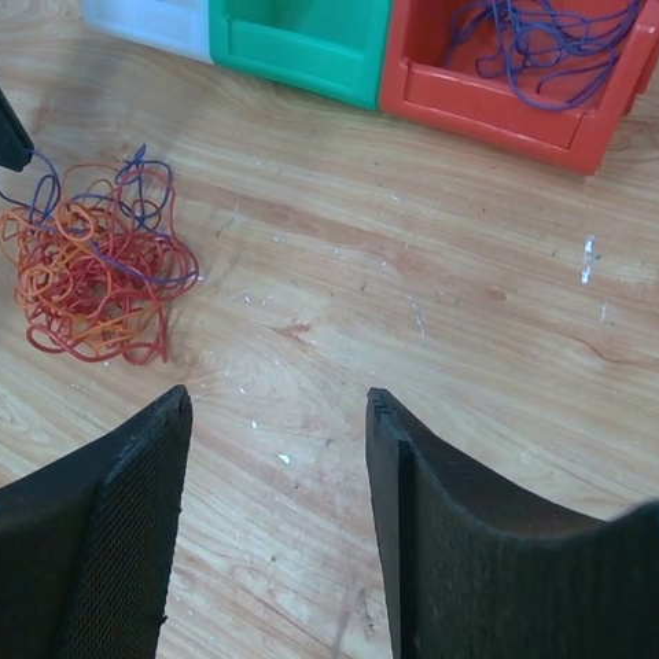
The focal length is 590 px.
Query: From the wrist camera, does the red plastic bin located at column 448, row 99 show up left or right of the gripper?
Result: Right
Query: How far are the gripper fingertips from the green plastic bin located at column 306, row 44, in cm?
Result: Approx. 25.9 cm
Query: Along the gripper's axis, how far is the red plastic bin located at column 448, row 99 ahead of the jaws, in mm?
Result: Approx. 205 mm
